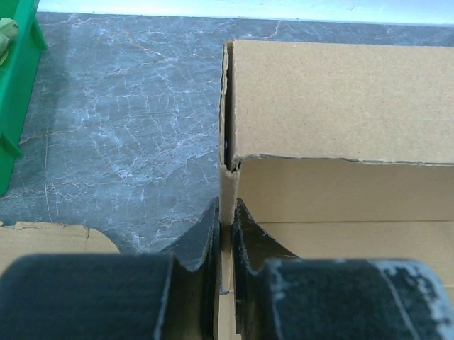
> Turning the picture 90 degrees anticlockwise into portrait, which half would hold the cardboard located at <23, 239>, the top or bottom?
Bottom.
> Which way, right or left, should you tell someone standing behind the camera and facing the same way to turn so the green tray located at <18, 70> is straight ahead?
Left.
